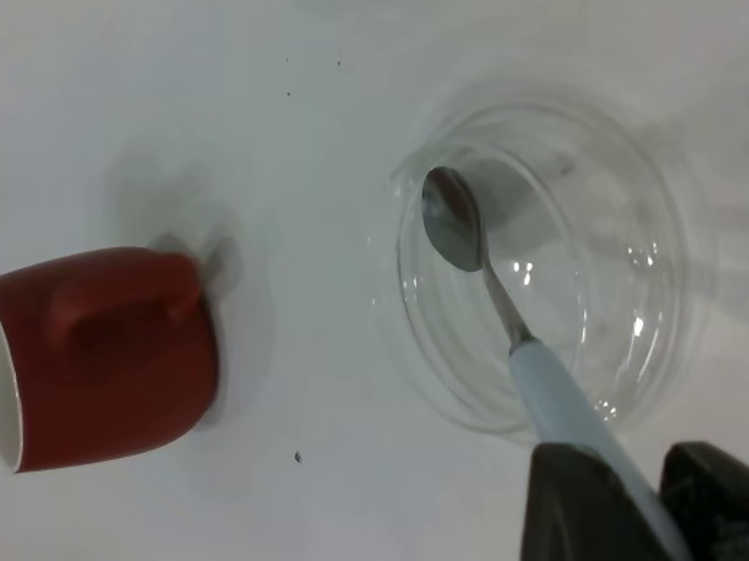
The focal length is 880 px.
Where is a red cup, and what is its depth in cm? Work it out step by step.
Location: (91, 346)
Edge pixels: (74, 256), (114, 458)
Size in the image = √((114 - 74)² + (458 - 256)²) = 206 px
True size ≈ 8.8 cm
Depth = focal length · true size / size in the image = 880 · 8.8 / 206 = 37.6 cm
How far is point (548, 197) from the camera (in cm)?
21.8
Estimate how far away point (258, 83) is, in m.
0.322
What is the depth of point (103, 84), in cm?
44.5
